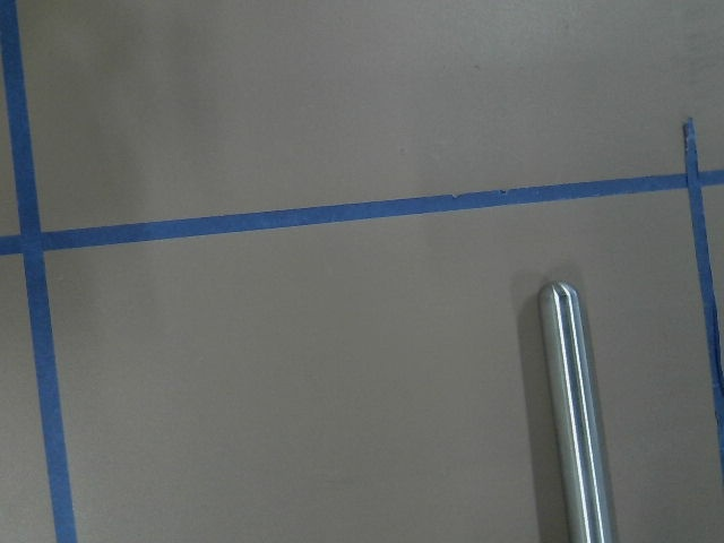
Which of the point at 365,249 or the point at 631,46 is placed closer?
the point at 365,249

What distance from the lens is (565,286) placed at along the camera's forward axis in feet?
1.04

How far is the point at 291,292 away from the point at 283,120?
0.325ft

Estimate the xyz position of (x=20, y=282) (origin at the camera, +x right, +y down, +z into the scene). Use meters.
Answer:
(-0.180, 0.004, 0.276)

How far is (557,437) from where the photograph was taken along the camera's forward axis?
321mm

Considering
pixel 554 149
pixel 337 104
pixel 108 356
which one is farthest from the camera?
pixel 554 149

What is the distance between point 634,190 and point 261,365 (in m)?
0.26

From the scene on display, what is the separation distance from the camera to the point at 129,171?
0.29 meters

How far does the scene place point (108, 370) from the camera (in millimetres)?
282

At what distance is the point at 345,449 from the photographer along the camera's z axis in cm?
30.3

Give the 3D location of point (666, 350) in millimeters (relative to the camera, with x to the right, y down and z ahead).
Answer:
(198, 49, 341)

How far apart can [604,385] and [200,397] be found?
0.25 meters

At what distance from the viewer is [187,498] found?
0.941 ft

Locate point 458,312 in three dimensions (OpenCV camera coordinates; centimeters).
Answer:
(5.8, 2.3, 31.8)

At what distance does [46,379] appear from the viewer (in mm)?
277

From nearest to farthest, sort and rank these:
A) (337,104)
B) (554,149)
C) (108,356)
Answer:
(108,356) → (337,104) → (554,149)

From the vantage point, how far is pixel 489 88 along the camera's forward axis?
325mm

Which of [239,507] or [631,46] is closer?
[239,507]

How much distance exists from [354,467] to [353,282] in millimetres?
107

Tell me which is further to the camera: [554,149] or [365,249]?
[554,149]

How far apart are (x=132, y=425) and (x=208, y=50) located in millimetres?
212

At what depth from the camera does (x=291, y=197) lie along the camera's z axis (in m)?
0.30
